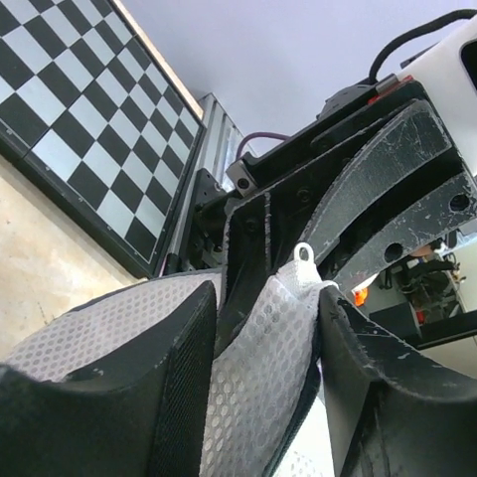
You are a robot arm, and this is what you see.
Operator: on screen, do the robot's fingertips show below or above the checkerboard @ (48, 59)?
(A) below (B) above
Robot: (A) below
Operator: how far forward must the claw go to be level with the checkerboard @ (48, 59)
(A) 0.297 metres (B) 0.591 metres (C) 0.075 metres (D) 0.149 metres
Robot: (A) 0.297 metres
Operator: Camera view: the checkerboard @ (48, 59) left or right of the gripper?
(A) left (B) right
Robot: (A) left
